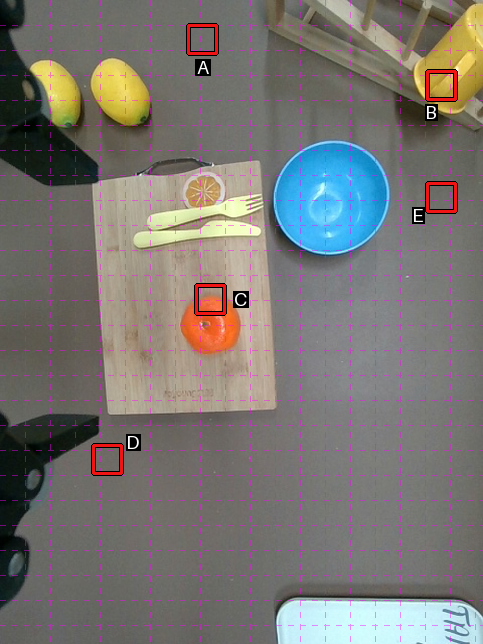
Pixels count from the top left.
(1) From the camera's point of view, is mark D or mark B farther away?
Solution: Mark D
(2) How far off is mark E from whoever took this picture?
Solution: 49.5cm
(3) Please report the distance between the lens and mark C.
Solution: 47.5cm
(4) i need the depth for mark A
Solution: 53.4cm
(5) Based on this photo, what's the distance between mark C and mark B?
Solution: 33.7cm
